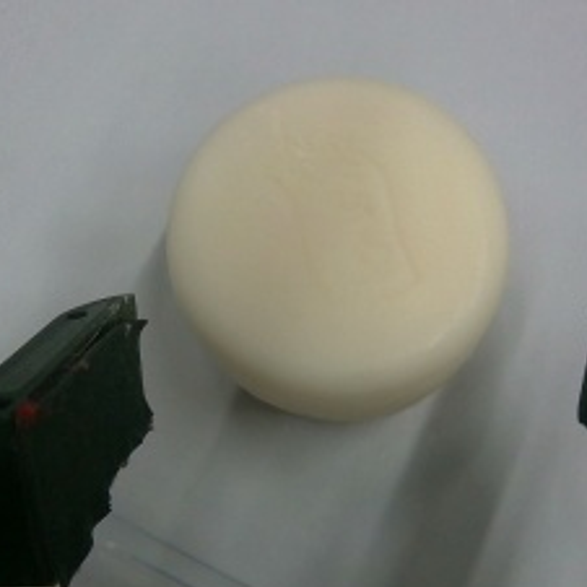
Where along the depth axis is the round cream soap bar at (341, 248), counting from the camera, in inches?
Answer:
3.9 inches or so.
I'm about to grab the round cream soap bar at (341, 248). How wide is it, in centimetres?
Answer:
About 6.1 centimetres.
